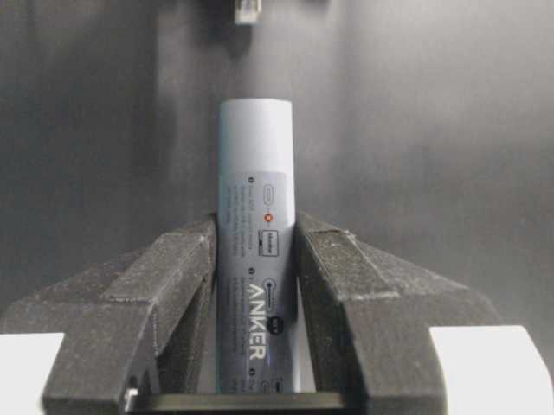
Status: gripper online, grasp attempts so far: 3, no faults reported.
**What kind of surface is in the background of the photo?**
A plain dark grey surface

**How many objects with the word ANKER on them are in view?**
There is one object with the word ANKER on it.

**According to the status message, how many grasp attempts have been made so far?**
3 attempts

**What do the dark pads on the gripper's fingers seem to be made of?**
Rubber or a similar soft material

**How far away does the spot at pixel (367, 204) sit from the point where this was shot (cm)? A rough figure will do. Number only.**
28

